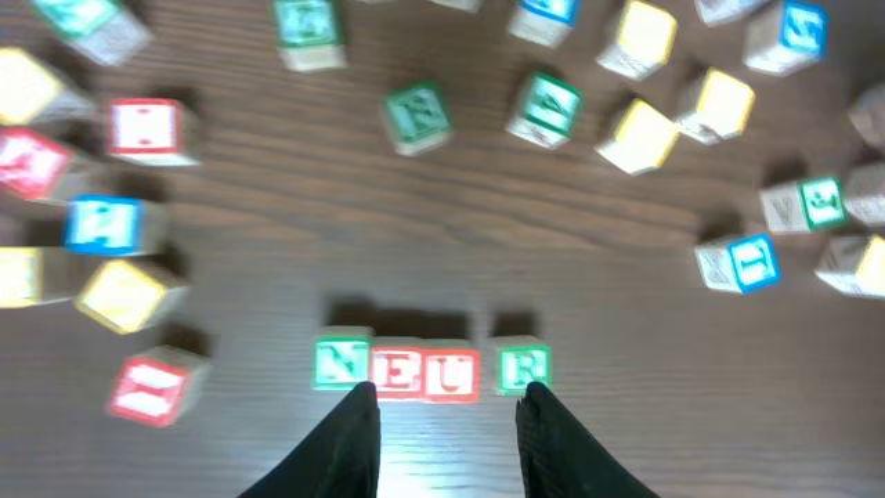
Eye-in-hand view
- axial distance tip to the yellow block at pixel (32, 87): 170 mm
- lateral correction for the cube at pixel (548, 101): right
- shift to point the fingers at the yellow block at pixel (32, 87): left: 211 mm / up: 46 mm
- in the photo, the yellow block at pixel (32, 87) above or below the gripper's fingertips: above
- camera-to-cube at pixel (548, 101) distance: 263 mm
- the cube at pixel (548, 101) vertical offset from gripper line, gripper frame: up: 34 mm
